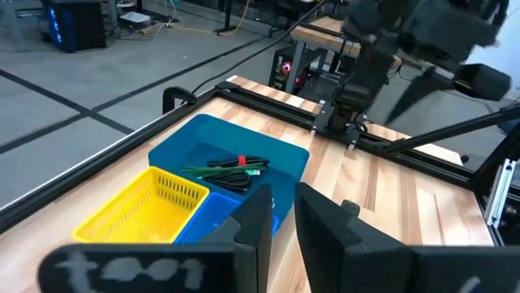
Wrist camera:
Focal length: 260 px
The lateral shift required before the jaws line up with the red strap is 5.0 centimeters left.
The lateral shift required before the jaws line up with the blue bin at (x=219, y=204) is 7.7 centimeters left.
